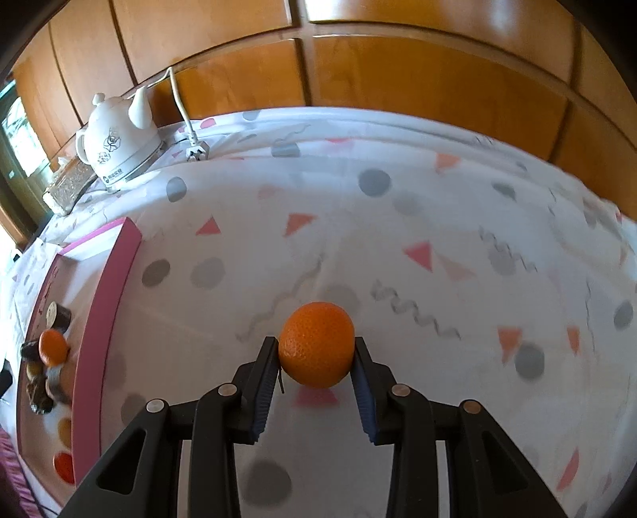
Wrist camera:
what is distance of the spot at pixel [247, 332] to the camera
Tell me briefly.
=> The depth is 15.2 centimeters.
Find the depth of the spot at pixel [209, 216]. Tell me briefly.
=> The spot at pixel [209, 216] sits about 21.9 centimeters away.
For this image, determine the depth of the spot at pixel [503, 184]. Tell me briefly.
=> The camera is 17.6 centimeters from the spot at pixel [503, 184].
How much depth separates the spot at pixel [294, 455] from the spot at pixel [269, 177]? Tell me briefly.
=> Approximately 12.3 centimeters.
